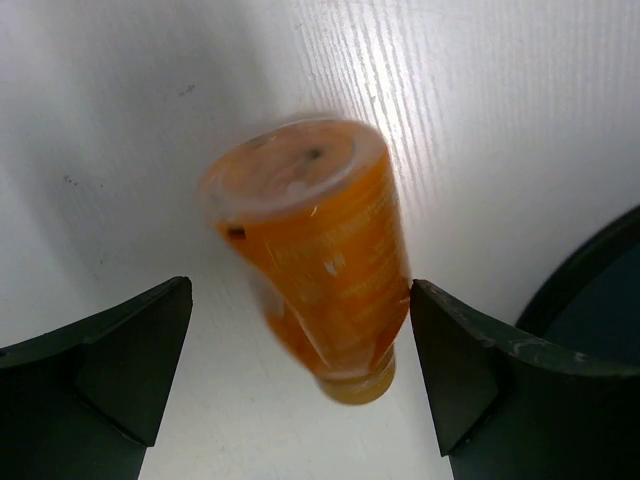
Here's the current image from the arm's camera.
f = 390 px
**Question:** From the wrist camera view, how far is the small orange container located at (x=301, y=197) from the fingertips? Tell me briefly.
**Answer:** That's about 4.8cm.

